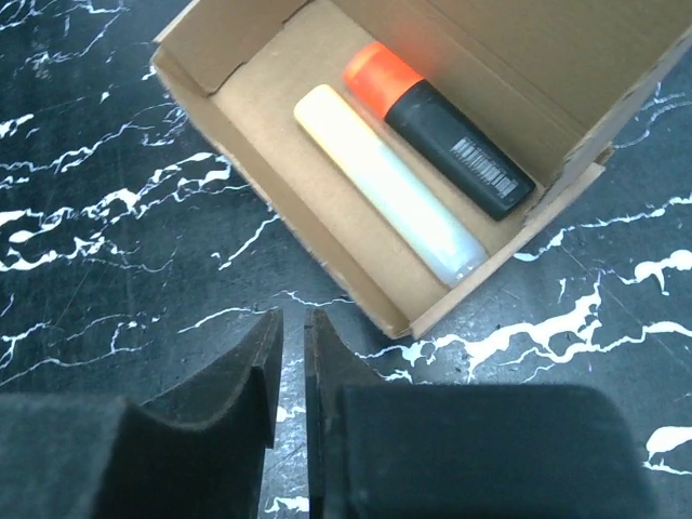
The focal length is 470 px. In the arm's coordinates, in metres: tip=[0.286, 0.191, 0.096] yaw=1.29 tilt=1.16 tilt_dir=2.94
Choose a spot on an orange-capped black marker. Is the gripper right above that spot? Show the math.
Orange-capped black marker: at (386, 83)
Where the gripper would land: (330, 345)
Gap right in the picture: about 0.036 m
Gap up in the picture: about 0.122 m
Picture right, in the arm's axes = (cos(yaw), sin(yaw)) = (cos(1.29), sin(1.29)) = (0.277, 0.961)
Picture up, in the arm's axes = (-sin(yaw), cos(yaw)) = (-0.961, 0.277)
Move = gap right * picture right + gap up * picture up = 0.036 * (0.277, 0.961) + 0.122 * (-0.961, 0.277) = (-0.107, 0.068) m
Target = tip + move = (0.286, 0.191) + (-0.107, 0.068) = (0.179, 0.259) m
Length of the move = sqrt((-0.107)^2 + 0.068^2) = 0.127 m
Lined up (within 0.02 m)? 0.127 >= 0.02, so no
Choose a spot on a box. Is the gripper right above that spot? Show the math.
Box: at (548, 67)
Where the gripper would land: (330, 345)
Gap right in the picture: about 0.087 m
Gap up in the picture: about 0.077 m
Picture right, in the arm's axes = (cos(yaw), sin(yaw)) = (cos(1.29), sin(1.29)) = (0.277, 0.961)
Picture up, in the arm's axes = (-sin(yaw), cos(yaw)) = (-0.961, 0.277)
Move = gap right * picture right + gap up * picture up = 0.087 * (0.277, 0.961) + 0.077 * (-0.961, 0.277) = (-0.050, 0.105) m
Target = tip + move = (0.286, 0.191) + (-0.050, 0.105) = (0.236, 0.296) m
Length of the move = sqrt((-0.050)^2 + 0.105^2) = 0.116 m
Lined up (within 0.02 m)? 0.116 >= 0.02, so no
